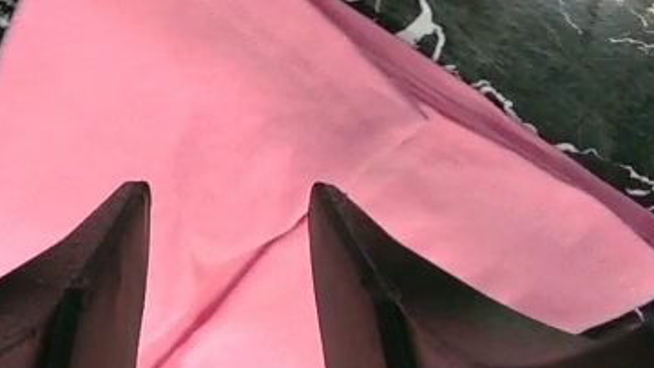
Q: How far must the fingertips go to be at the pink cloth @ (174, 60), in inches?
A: 3.5 inches
